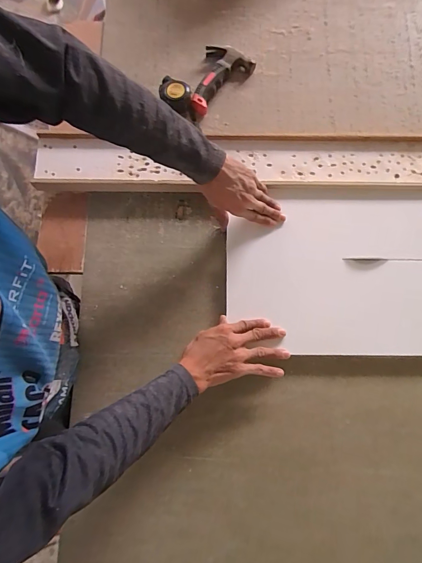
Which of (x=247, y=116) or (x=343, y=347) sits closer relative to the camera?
(x=343, y=347)

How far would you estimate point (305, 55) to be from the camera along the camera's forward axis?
73.5 centimetres

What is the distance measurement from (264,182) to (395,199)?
0.818 ft

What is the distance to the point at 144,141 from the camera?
47.5 cm

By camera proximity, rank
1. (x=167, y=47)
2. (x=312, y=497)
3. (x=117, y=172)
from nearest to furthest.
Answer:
1. (x=312, y=497)
2. (x=117, y=172)
3. (x=167, y=47)

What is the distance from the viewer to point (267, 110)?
0.712 m

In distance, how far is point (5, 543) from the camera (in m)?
0.293

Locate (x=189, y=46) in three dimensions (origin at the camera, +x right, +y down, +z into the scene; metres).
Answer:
(-0.045, -0.495, 0.732)

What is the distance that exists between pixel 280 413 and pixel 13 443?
1.290ft

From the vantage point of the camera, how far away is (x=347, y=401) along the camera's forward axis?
572 mm

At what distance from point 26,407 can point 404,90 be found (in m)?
0.888

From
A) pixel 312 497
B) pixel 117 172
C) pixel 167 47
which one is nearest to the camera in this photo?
pixel 312 497

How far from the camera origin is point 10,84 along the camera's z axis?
1.084 feet

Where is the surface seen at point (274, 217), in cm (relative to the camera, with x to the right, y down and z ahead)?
(11.6, -11.7, 62.2)

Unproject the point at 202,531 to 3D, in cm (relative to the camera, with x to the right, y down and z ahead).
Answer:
(-1.4, 40.2, 53.0)

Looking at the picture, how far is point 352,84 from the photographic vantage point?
0.718 m

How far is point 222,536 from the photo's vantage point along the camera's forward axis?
527 millimetres

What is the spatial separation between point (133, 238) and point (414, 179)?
54.6cm

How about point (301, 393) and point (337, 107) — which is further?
point (337, 107)

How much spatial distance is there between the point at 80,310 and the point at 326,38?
76.0 cm

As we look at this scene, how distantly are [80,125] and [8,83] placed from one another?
123 mm

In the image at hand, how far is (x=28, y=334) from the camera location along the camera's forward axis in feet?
1.342

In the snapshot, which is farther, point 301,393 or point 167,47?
point 167,47
